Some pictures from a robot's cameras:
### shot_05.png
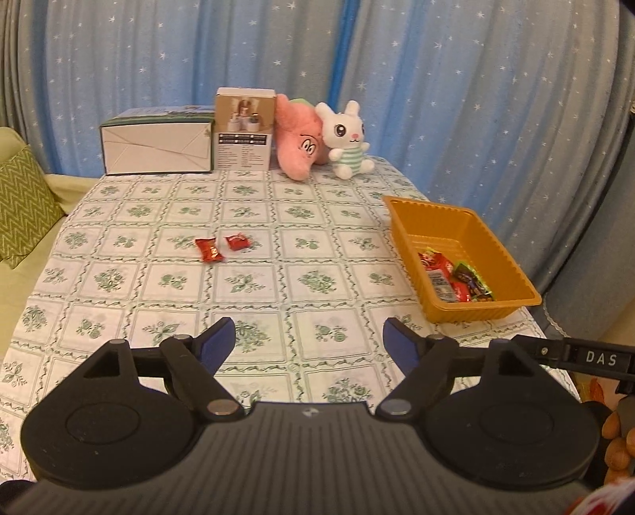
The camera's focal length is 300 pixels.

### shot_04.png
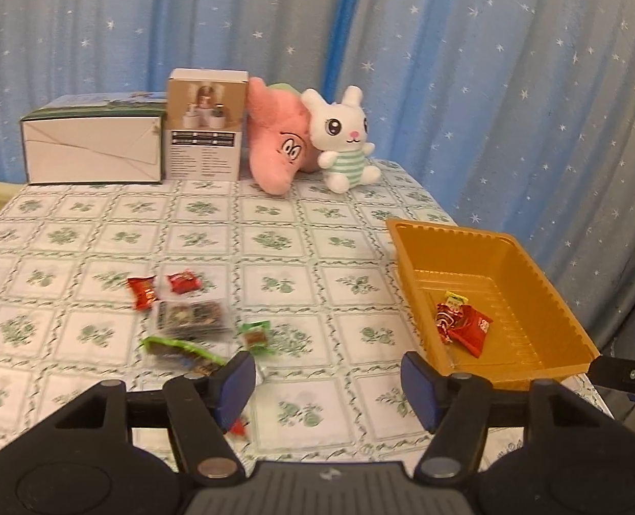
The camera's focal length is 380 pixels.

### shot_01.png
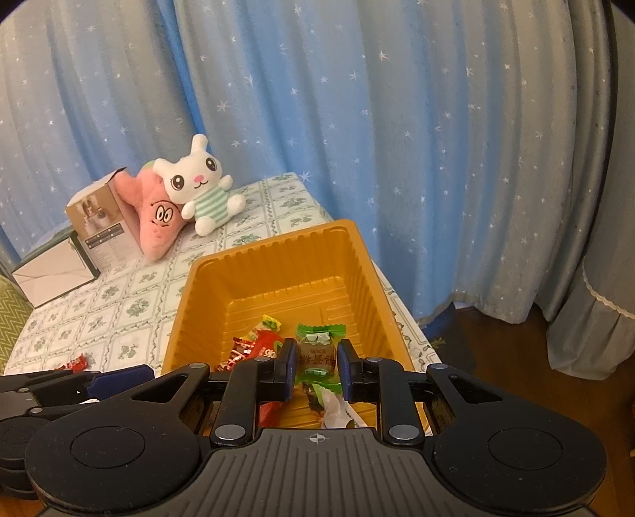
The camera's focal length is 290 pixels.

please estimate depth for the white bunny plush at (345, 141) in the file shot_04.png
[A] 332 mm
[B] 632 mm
B
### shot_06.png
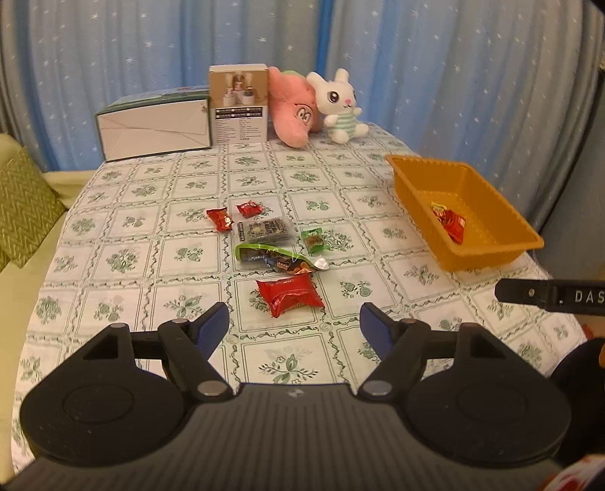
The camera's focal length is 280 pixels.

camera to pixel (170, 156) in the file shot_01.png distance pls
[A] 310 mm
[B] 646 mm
B
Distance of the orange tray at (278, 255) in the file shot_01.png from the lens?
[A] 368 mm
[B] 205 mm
A
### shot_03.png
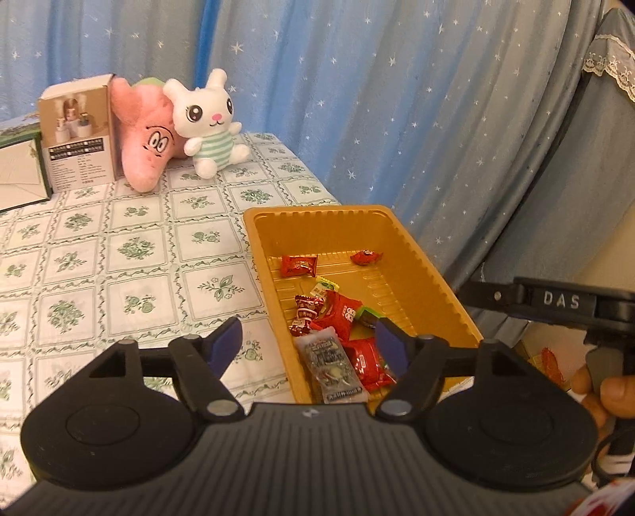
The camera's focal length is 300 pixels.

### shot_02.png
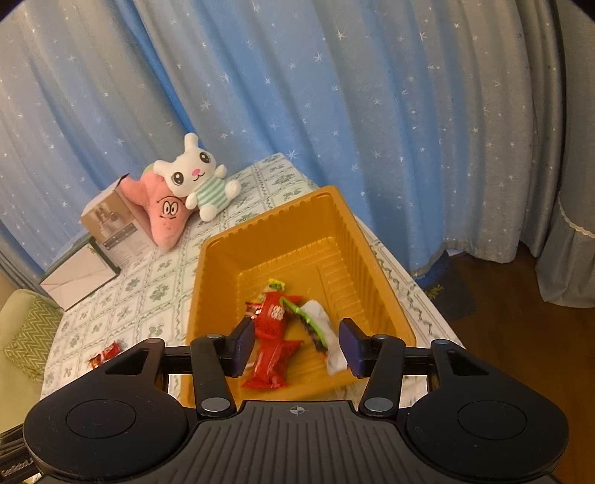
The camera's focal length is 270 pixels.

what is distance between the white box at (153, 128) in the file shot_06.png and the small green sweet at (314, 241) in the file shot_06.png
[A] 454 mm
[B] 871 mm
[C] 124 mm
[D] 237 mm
A
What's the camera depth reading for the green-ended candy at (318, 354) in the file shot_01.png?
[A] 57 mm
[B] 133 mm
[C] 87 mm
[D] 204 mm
B
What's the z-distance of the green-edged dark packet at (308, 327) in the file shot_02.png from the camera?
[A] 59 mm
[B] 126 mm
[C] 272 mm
C
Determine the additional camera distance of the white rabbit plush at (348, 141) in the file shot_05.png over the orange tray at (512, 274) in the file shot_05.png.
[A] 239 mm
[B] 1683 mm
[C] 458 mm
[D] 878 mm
A
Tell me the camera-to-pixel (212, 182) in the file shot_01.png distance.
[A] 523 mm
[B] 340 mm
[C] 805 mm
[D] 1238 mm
A
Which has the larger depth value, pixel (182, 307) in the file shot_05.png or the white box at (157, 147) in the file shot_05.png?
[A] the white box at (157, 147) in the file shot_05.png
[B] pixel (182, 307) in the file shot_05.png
A
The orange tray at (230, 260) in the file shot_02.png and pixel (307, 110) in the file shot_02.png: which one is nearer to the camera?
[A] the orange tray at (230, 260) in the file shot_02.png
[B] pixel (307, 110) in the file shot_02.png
A
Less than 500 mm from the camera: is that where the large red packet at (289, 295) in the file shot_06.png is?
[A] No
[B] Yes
B
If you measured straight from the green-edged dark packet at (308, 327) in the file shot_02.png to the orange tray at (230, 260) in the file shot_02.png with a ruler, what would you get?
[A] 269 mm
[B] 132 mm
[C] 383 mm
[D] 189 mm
D
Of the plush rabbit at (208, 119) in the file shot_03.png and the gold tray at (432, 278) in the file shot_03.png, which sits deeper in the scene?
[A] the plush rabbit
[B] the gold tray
A
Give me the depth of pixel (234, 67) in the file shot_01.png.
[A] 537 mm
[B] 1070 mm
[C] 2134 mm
A
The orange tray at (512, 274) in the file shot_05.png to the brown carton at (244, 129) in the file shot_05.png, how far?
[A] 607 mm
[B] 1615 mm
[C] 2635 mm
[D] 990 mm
A
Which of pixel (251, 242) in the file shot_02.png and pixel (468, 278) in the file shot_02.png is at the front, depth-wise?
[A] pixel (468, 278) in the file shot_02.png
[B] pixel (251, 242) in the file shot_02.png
B
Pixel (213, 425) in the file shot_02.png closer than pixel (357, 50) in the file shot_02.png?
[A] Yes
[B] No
A
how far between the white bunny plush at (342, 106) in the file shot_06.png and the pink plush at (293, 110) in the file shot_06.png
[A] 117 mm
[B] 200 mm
A
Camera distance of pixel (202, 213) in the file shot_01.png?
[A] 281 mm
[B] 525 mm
B
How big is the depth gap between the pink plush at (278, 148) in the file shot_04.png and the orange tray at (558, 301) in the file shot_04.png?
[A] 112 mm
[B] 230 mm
B
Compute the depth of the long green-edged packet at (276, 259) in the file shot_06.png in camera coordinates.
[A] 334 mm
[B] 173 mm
A
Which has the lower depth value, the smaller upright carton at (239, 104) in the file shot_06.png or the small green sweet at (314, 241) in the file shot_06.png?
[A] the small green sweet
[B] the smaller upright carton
A
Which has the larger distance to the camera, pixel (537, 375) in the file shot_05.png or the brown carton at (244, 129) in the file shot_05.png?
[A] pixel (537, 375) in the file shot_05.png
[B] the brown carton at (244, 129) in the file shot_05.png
B
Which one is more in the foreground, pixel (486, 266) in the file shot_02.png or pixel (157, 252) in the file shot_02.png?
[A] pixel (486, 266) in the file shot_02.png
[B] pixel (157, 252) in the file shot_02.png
B
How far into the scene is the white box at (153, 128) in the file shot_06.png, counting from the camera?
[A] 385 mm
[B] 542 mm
B
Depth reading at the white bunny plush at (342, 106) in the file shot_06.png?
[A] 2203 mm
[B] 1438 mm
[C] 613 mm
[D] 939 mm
C
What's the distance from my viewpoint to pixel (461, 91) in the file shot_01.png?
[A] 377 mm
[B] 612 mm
B
